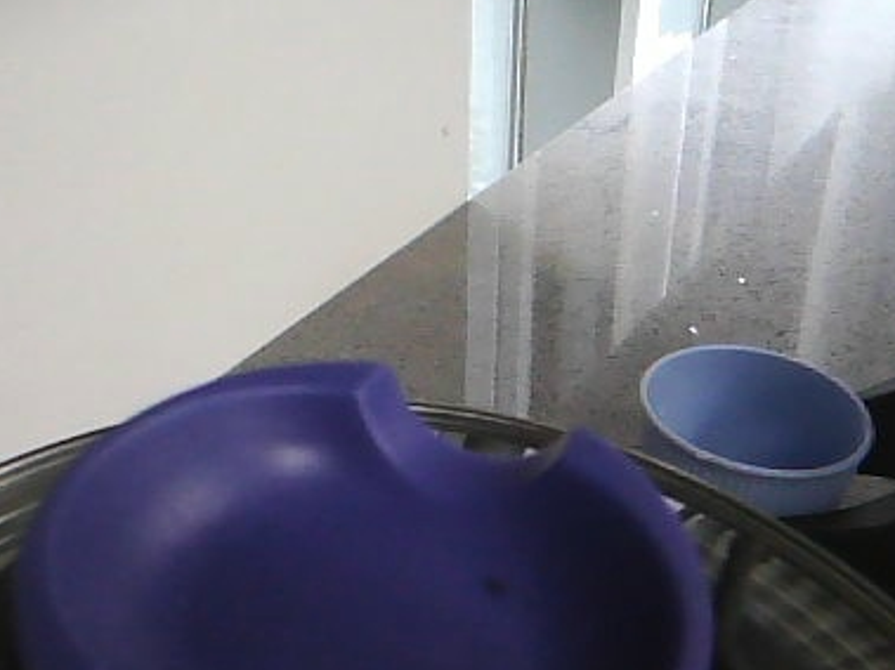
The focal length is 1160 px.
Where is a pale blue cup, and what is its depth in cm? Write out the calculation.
Location: (749, 421)
Opposite edges: (647, 368), (856, 473)
Size in the image = sqrt((856 - 647)^2 + (473 - 368)^2) = 234 px
Physical size: about 9.0 cm
Depth = focal length * physical size / size in the image = 1160 * 9.0 / 234 = 44.6 cm
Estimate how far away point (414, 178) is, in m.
0.81
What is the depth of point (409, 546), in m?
0.10
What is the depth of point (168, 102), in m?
0.58
